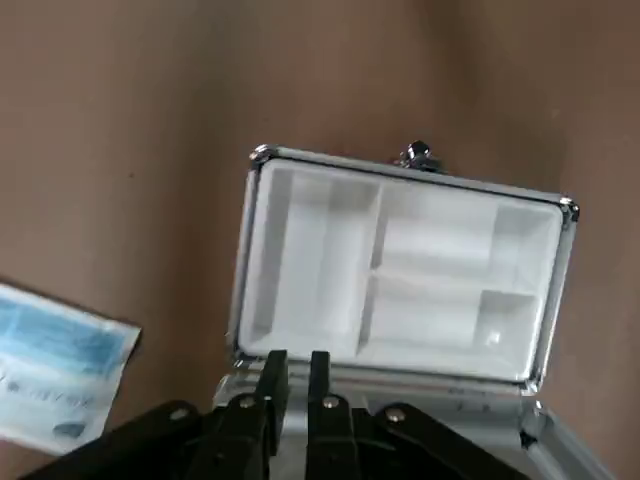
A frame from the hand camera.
**Please report the distance between the lens and the surface at x=377, y=319.
[a] 1.7 inches
[b] 6.5 inches
[c] 12.8 inches
[d] 3.3 inches**
c

**camera to the partition at x=400, y=275 distance pls
[a] 12.7 inches
[b] 7.6 inches**
a

**Estimate the camera's range to the surface at x=502, y=237.
[a] 6.2 inches
[b] 4.3 inches
[c] 12.8 inches
[d] 8.9 inches**
c

**Distance, the partition at x=400, y=275 to the surface at x=436, y=353?
[a] 2.9 inches
[b] 4.3 inches
[c] 1.9 inches
[d] 1.3 inches**
a

**please estimate depth for the surface at x=187, y=48
[a] 14.2 inches
[b] 7.7 inches**
a

**Work out how far the surface at x=402, y=392 is from the camera's viewpoint.
[a] 5.4 inches
[b] 11.5 inches**
b

**I'm trying to figure out how much farther back the surface at x=265, y=107 is than the surface at x=436, y=353. Any idea?
[a] 2.0 inches
[b] 2.9 inches
[c] 6.1 inches
[d] 4.2 inches**
a

**Work out how far the surface at x=187, y=48 is from the surface at x=157, y=89.
[a] 1.1 inches
[b] 1.9 inches**
b

